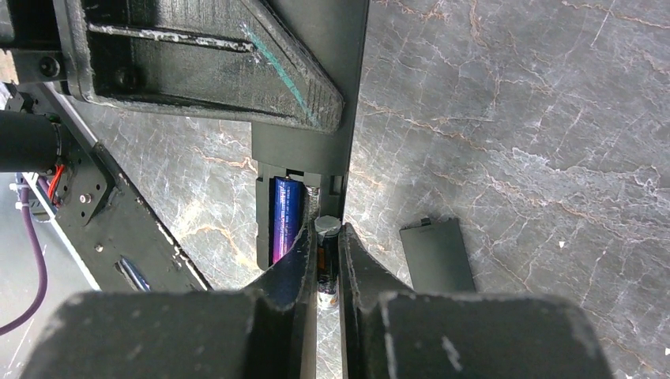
Is the target, the blue-purple battery located at <287, 187>, left or right of where the fingers are?
Answer: Left.
